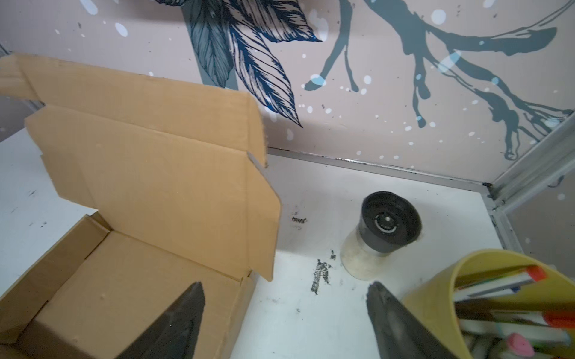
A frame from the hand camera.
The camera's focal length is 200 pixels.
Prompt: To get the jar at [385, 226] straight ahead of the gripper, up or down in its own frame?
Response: Down

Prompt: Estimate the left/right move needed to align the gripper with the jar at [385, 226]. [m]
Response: 0.110 meters right

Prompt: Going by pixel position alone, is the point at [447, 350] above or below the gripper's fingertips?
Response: Below

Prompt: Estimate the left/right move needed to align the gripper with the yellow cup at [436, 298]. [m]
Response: 0.122 meters right

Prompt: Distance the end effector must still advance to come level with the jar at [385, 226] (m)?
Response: Approximately 0.110 meters

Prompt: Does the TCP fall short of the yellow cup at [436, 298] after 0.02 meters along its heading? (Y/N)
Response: Y

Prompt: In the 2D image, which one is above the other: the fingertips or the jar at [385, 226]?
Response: The jar at [385, 226]

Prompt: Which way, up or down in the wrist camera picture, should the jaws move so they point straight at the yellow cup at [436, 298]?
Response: Down

